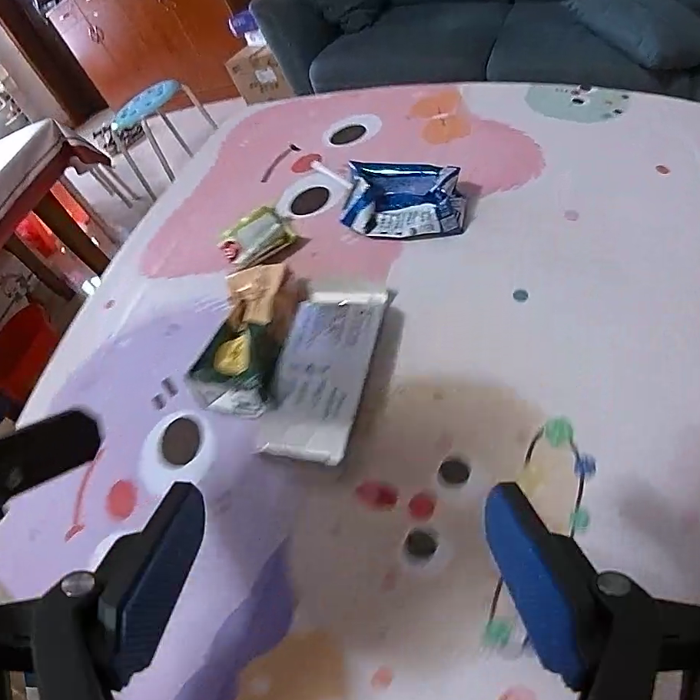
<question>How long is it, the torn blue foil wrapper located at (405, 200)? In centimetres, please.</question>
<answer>Probably 9.7 centimetres.</answer>
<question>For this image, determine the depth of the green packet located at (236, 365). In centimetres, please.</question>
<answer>Roughly 29.9 centimetres.</answer>
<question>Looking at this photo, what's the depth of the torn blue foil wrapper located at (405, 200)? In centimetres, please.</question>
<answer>36.1 centimetres, roughly.</answer>
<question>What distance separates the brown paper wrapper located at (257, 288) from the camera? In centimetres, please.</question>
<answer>That's 32.6 centimetres.</answer>
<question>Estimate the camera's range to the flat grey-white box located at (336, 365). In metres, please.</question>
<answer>The flat grey-white box located at (336, 365) sits about 0.289 metres away.</answer>
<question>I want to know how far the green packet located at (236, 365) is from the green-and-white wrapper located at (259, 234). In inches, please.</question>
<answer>About 5.9 inches apart.</answer>
